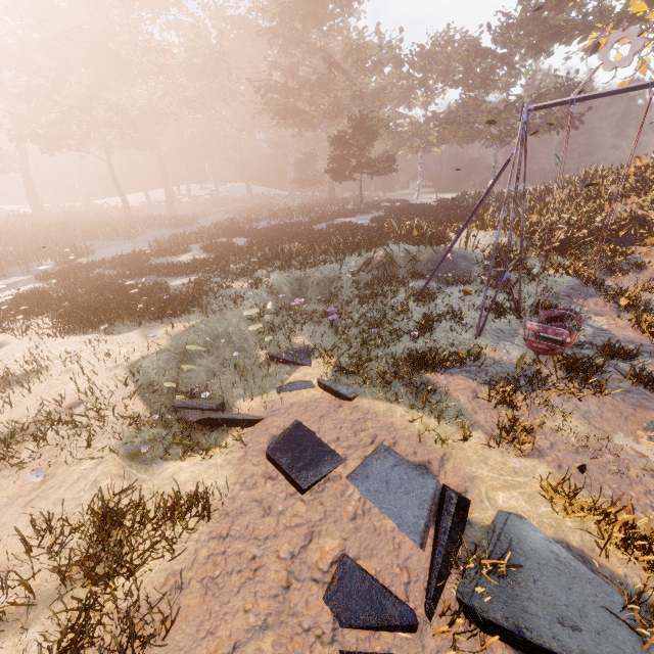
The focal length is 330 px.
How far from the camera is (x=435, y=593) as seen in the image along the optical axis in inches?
164

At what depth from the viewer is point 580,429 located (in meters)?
6.52

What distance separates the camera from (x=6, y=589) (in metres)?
4.40

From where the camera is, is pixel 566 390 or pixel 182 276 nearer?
pixel 566 390

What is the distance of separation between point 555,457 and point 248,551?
5.57 meters

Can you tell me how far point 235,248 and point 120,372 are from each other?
13673 millimetres

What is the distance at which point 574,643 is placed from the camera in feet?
11.6

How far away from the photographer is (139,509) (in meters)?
5.78

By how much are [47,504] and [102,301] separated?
10.2m

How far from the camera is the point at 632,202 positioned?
1686 cm

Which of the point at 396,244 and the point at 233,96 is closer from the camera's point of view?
the point at 396,244

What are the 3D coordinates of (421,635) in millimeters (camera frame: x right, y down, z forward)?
(1133, 3691, 3918)

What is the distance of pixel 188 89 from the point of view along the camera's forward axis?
4706cm

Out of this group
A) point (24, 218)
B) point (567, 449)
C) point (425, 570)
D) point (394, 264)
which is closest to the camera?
point (425, 570)

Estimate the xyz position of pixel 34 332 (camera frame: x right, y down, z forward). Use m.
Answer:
(-10.86, 0.21, 12.13)

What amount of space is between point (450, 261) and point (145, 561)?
1570 cm

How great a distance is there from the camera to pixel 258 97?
56.8 meters

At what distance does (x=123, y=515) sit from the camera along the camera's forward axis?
5.36m

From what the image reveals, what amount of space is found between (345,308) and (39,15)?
49.7m

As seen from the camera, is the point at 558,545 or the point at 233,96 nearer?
the point at 558,545

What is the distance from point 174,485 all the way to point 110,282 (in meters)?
15.3

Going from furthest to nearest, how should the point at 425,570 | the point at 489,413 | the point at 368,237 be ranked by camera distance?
the point at 368,237, the point at 489,413, the point at 425,570

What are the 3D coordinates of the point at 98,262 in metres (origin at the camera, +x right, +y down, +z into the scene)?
(-15.73, -4.47, 22.52)
